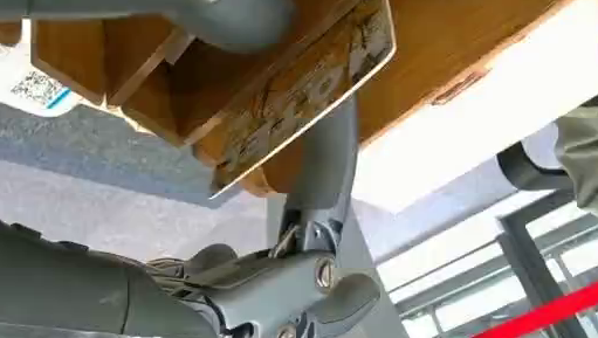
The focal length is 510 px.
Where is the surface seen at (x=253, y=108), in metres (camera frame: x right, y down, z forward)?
(-0.012, -0.016, 0.136)

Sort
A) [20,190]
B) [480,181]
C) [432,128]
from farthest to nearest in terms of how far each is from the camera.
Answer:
[480,181], [20,190], [432,128]

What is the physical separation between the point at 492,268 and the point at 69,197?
2886 millimetres

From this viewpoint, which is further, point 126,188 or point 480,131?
point 126,188

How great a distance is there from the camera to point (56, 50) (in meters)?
0.14

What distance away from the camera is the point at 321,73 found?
0.382ft

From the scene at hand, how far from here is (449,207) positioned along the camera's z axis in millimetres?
3049

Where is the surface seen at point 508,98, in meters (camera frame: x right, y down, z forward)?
(0.192, -0.065, 0.466)

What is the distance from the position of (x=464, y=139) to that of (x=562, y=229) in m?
3.40

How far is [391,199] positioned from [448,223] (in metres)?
2.87

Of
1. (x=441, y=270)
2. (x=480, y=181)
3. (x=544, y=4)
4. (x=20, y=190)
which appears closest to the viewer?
(x=544, y=4)

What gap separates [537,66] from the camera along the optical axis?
0.43m

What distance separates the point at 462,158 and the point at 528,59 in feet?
0.51

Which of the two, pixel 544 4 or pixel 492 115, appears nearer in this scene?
pixel 544 4

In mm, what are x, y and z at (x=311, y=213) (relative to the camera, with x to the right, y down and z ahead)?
(3, 11, 132)

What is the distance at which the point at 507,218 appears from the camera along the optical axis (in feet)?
11.46

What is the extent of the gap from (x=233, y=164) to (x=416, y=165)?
42.8cm

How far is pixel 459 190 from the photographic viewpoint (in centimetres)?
285.2

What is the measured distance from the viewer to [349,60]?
0.11 meters

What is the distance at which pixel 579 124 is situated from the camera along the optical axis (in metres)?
0.76

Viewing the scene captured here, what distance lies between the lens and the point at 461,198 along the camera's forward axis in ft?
9.70

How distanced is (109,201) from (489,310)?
8.950ft

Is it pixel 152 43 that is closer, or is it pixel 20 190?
pixel 152 43
